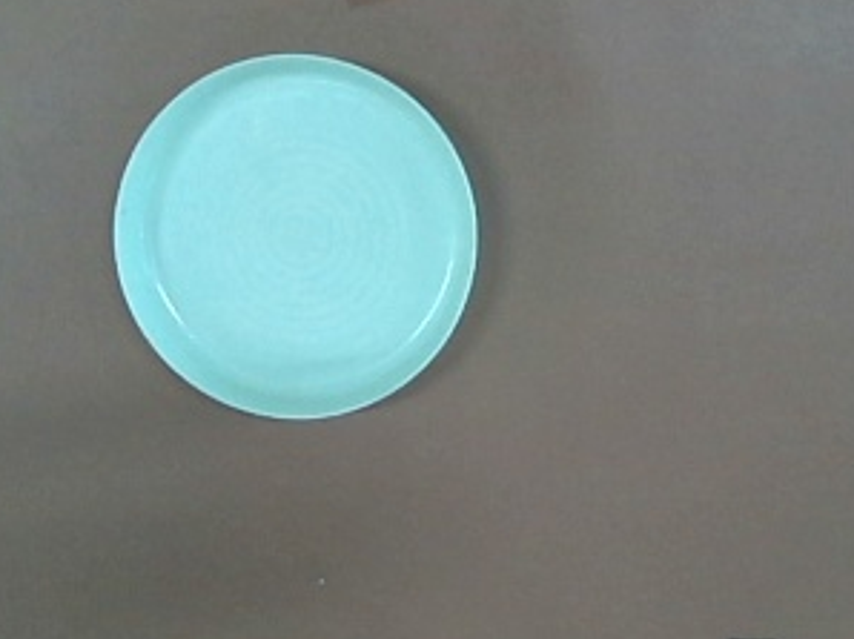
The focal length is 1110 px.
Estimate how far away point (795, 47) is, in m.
0.56
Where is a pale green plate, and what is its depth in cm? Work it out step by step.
Pixel: (299, 236)
Opposite edges: (113, 237), (477, 237)
Span in the image = 477 - 113 = 364 px
Actual span ~ 18.6 cm
Distance from the camera = focal length * actual span / span in the image = 1110 * 18.6 / 364 = 56.7 cm
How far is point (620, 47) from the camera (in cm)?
56.1
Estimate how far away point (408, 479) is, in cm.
58.3
